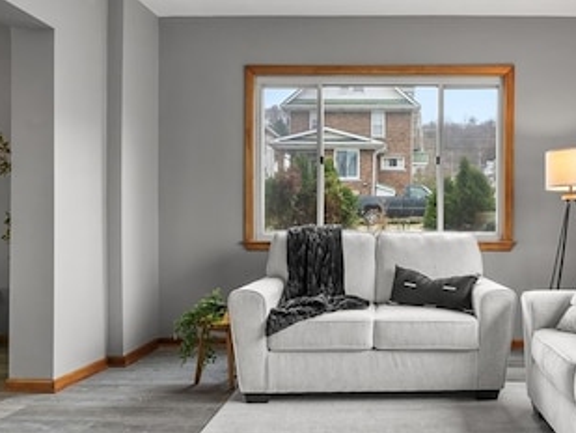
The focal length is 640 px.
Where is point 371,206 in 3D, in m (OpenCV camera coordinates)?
(0.68, -0.08, 5.09)

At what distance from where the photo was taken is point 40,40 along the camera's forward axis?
13.4ft

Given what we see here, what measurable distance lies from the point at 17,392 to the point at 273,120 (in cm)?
262

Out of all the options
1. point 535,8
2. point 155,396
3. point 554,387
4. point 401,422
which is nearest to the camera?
point 554,387

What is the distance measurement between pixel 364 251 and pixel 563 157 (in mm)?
1457

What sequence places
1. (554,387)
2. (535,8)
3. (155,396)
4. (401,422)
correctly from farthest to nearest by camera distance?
1. (535,8)
2. (155,396)
3. (401,422)
4. (554,387)

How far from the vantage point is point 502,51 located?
4840 mm

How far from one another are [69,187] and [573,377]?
319 cm

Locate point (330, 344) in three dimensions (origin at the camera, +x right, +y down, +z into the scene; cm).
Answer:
(25, 71, 354)

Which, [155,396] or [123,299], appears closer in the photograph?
[155,396]

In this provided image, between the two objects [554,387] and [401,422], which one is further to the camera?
[401,422]

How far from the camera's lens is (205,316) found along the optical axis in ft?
13.3

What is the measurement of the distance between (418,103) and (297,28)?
43.9 inches

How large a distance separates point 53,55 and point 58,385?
6.40ft

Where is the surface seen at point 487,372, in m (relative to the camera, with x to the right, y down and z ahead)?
(1.11, 0.87, 3.41)

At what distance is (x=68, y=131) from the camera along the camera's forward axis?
13.9 feet

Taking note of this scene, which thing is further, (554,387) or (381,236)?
(381,236)

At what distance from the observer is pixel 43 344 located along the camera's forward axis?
404 centimetres

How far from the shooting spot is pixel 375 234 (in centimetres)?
437

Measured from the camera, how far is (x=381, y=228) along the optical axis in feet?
16.6

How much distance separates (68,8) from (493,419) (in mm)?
3474

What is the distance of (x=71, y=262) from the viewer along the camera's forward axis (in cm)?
424

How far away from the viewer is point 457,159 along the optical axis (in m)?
4.98
